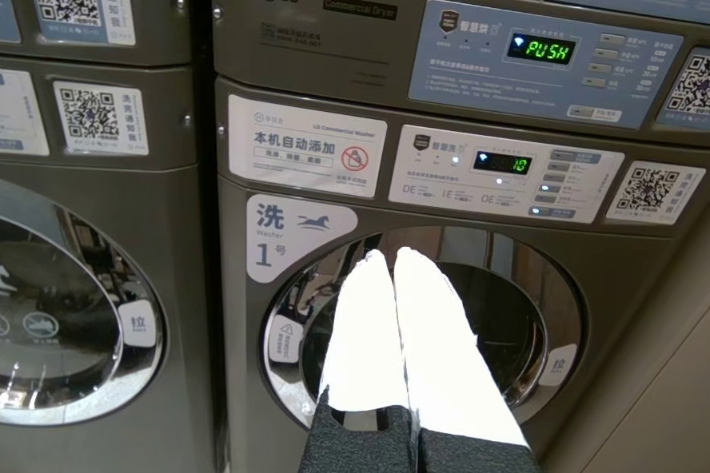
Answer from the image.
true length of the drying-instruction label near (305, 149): 188 mm
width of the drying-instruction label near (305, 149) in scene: 102 mm
